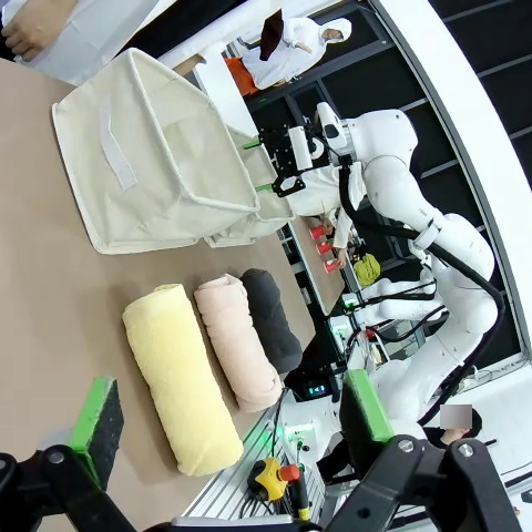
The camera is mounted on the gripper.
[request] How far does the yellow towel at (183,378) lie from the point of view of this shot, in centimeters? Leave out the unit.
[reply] 42.3
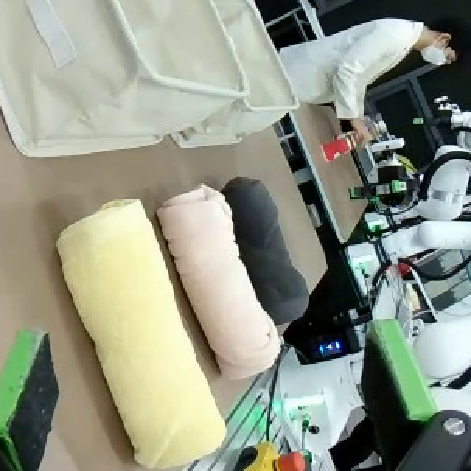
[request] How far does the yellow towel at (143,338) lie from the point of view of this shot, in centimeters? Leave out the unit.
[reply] 42.3
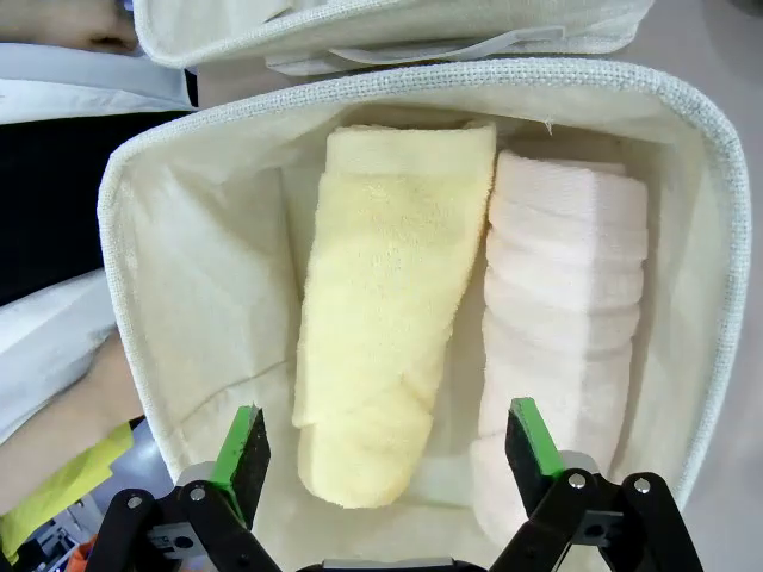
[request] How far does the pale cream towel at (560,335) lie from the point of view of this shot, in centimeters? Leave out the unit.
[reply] 17.8
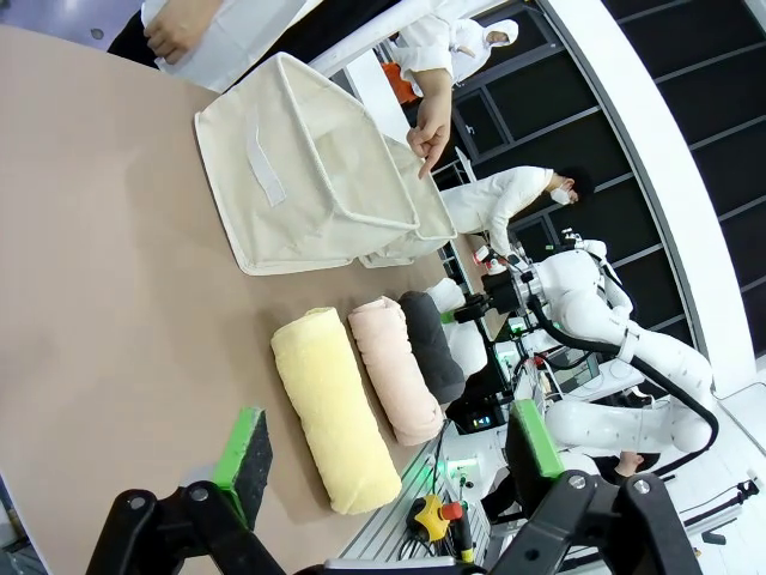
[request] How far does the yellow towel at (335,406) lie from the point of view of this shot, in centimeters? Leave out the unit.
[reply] 42.4
